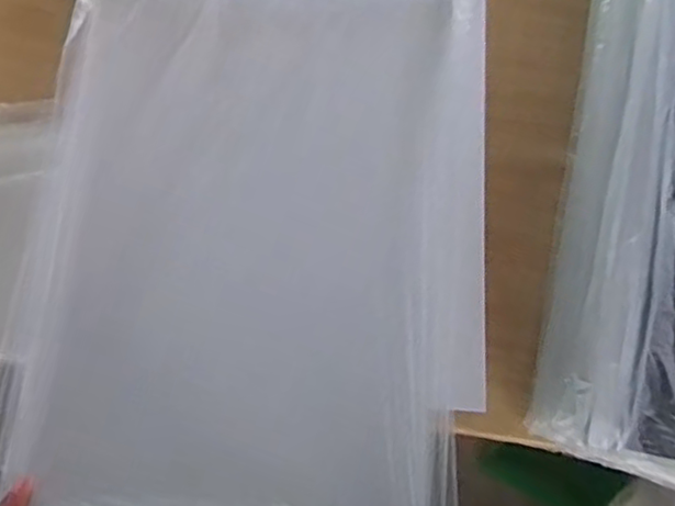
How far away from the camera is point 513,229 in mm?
512

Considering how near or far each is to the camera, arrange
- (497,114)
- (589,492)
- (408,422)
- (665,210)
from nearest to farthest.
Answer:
(408,422), (665,210), (497,114), (589,492)

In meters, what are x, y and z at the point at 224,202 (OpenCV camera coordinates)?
(-0.074, -0.033, 0.439)

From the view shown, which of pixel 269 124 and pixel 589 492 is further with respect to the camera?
pixel 589 492

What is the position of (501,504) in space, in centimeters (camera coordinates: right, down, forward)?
(28.7, 44.5, 125.5)

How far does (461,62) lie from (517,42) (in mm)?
93

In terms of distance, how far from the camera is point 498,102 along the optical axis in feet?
1.76

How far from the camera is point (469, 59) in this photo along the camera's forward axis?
0.47 meters

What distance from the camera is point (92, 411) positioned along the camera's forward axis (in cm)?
41.2

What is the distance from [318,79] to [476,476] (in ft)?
3.25

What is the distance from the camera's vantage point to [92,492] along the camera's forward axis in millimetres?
398

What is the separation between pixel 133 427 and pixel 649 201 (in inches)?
13.82

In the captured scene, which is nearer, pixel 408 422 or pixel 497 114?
pixel 408 422

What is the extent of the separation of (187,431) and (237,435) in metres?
0.03

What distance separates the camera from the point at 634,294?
1.422ft

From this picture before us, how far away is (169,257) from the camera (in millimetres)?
435

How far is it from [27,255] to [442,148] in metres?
0.28

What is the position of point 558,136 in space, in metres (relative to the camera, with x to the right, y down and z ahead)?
(0.161, -0.086, 0.512)

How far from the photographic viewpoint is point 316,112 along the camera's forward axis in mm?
447

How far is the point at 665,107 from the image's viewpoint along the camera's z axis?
454mm

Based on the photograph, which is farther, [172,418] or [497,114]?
[497,114]

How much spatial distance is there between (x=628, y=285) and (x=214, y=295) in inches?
10.13

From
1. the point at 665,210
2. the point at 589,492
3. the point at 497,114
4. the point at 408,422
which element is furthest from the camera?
the point at 589,492
